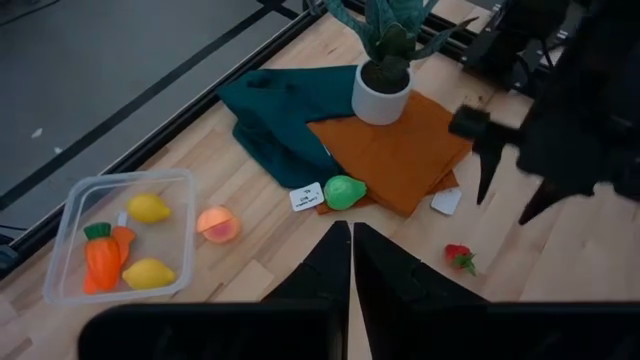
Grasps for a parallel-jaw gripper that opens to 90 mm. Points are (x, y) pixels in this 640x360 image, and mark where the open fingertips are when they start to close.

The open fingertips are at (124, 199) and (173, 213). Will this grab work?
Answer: No

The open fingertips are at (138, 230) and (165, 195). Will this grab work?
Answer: Yes

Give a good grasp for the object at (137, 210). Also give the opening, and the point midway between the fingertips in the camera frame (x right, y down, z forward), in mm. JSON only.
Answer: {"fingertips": [[135, 228], [168, 197]], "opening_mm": 64, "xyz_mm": [-255, 45, 484]}

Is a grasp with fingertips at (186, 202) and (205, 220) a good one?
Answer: No

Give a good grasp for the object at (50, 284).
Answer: [[97, 320], [116, 284]]

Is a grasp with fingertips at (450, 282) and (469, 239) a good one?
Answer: Yes

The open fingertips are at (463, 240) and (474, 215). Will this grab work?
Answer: No

